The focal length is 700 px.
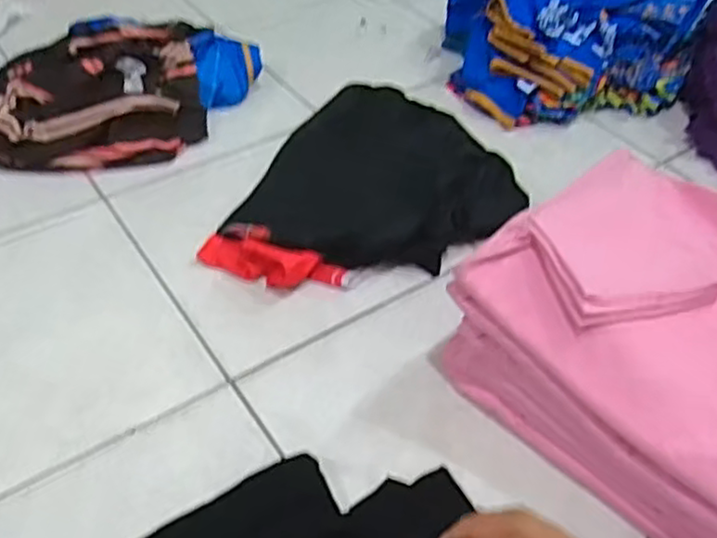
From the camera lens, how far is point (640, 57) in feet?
4.183

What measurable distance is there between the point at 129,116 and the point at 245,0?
0.647 meters

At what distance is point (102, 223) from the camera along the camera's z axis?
40.24 inches

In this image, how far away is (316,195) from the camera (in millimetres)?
1032

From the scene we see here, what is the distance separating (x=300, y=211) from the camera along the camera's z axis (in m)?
1.011

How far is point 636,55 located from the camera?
4.178 ft

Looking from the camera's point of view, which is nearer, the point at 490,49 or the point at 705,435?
the point at 705,435

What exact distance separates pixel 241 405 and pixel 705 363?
49.6 centimetres

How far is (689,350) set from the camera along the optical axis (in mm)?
736

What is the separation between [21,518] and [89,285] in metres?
0.335

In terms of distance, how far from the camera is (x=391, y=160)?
107.0cm

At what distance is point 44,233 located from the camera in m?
1.003

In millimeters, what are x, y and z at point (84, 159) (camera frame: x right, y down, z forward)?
(-439, -176, 1117)

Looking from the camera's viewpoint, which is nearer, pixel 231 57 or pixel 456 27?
pixel 231 57

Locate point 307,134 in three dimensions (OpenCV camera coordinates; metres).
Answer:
(-0.082, -0.216, 1.124)

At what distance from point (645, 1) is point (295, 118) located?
26.13 inches

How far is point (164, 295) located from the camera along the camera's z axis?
933 millimetres

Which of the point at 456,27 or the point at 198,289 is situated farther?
the point at 456,27

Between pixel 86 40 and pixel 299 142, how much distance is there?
46.8cm

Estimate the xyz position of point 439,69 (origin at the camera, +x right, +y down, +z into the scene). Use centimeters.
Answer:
(16.1, -40.0, 141.3)

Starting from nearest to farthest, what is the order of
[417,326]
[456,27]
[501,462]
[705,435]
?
1. [705,435]
2. [501,462]
3. [417,326]
4. [456,27]

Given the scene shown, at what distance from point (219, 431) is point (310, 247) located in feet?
1.003

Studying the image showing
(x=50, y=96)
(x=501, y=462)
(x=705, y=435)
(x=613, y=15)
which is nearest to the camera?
(x=705, y=435)
